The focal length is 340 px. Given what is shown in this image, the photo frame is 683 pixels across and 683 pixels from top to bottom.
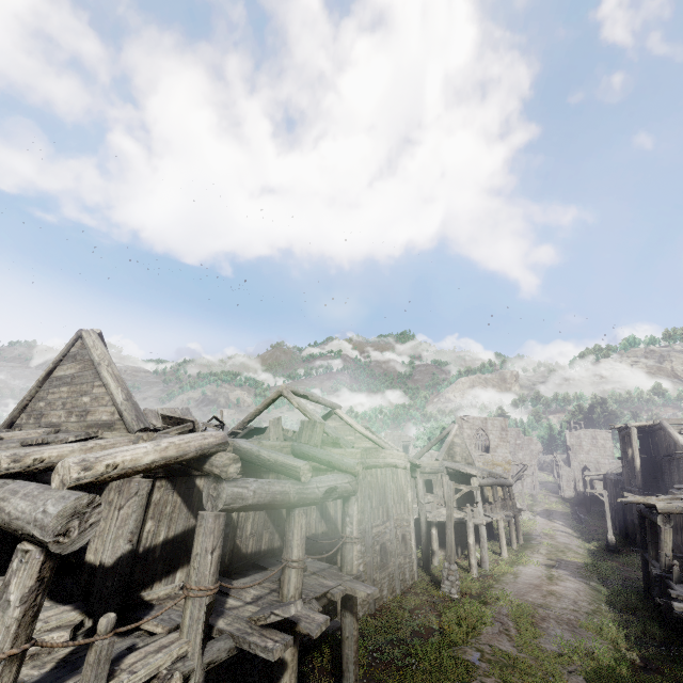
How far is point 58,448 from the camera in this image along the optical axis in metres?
6.08

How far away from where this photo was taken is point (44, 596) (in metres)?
3.84

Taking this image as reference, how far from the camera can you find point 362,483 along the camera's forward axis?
1409cm

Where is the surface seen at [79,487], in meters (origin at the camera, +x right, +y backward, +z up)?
(-3.30, -4.30, -1.83)

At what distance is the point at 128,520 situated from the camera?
21.1ft

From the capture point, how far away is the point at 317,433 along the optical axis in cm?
1221

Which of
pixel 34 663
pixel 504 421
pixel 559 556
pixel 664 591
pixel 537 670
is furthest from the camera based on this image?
pixel 504 421

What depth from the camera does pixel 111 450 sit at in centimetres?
479

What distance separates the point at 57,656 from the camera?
5.00 metres

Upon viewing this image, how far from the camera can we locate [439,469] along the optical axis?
23.8m

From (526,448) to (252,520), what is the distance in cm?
6349

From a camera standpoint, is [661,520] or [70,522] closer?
[70,522]

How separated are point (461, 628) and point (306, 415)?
32.2 feet

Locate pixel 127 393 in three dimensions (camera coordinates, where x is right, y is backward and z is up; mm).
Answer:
(-5247, -8375, -1269)

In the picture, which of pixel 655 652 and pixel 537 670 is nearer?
pixel 537 670

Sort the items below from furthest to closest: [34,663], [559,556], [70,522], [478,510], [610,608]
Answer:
[559,556] > [478,510] > [610,608] > [34,663] > [70,522]

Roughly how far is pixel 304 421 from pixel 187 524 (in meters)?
5.68

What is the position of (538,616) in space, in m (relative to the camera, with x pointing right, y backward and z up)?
(7.95, -13.78, -11.09)

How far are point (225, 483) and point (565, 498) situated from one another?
211 feet

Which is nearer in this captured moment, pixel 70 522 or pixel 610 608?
pixel 70 522

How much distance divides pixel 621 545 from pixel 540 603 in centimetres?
2385

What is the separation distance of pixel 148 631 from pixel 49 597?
2.52m

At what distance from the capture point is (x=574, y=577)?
780 inches
